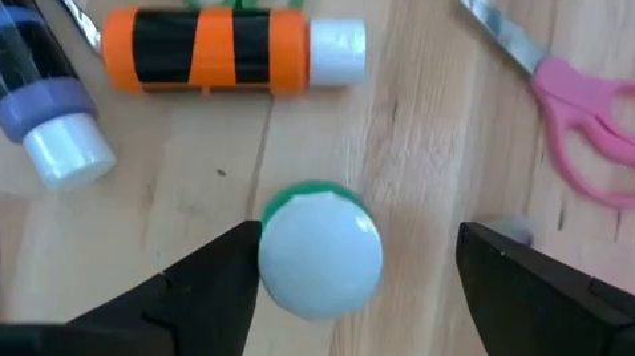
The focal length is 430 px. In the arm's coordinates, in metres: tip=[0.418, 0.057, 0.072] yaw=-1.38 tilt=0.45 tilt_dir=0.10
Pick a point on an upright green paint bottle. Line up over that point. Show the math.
Upright green paint bottle: at (319, 247)
Where the gripper would land: (361, 239)
Offset right in the picture ≈ -0.011 m
Offset up in the picture ≈ -0.001 m
Picture right, in the arm's axes = (cos(yaw), sin(yaw)) = (cos(-1.38), sin(-1.38)) = (0.190, -0.982)
Picture up, in the arm's axes = (-sin(yaw), cos(yaw)) = (0.982, 0.190)
Move = offset right * picture right + offset up * picture up = -0.011 * (0.190, -0.982) + (-0.001) * (0.982, 0.190) = (-0.003, 0.011) m
Target = tip + move = (0.418, 0.057) + (-0.003, 0.011) = (0.415, 0.068) m
Distance to move = sqrt((-0.003)^2 + 0.011^2) = 0.011 m
Already lined up (within 0.02 m)? 0.011 < 0.02, so yes
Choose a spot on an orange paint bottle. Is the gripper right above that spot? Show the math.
Orange paint bottle: at (227, 49)
Where the gripper would land: (361, 239)
Offset right in the picture ≈ -0.044 m
Offset up in the picture ≈ 0.068 m
Picture right, in the arm's axes = (cos(yaw), sin(yaw)) = (cos(-1.38), sin(-1.38)) = (0.190, -0.982)
Picture up, in the arm's axes = (-sin(yaw), cos(yaw)) = (0.982, 0.190)
Move = offset right * picture right + offset up * picture up = -0.044 * (0.190, -0.982) + 0.068 * (0.982, 0.190) = (0.058, 0.056) m
Target = tip + move = (0.418, 0.057) + (0.058, 0.056) = (0.476, 0.113) m
Distance to move = sqrt(0.058^2 + 0.056^2) = 0.081 m
Lined up (within 0.02 m)? 0.081 >= 0.02, so no
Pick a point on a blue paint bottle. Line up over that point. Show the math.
Blue paint bottle: at (13, 53)
Where the gripper would land: (361, 239)
Offset right in the picture ≈ -0.122 m
Offset up in the picture ≈ 0.064 m
Picture right, in the arm's axes = (cos(yaw), sin(yaw)) = (cos(-1.38), sin(-1.38)) = (0.190, -0.982)
Picture up, in the arm's axes = (-sin(yaw), cos(yaw)) = (0.982, 0.190)
Move = offset right * picture right + offset up * picture up = -0.122 * (0.190, -0.982) + 0.064 * (0.982, 0.190) = (0.040, 0.132) m
Target = tip + move = (0.418, 0.057) + (0.040, 0.132) = (0.458, 0.189) m
Distance to move = sqrt(0.040^2 + 0.132^2) = 0.138 m
Already lined up (within 0.02 m)? 0.138 >= 0.02, so no
